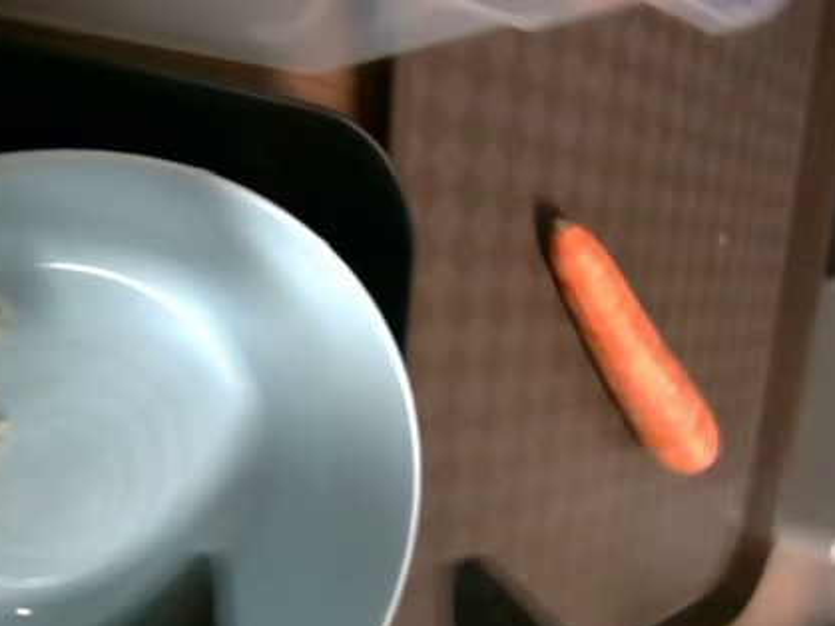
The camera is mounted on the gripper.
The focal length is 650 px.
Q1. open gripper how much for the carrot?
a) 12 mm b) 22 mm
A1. b) 22 mm

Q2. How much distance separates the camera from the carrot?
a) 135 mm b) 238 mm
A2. b) 238 mm

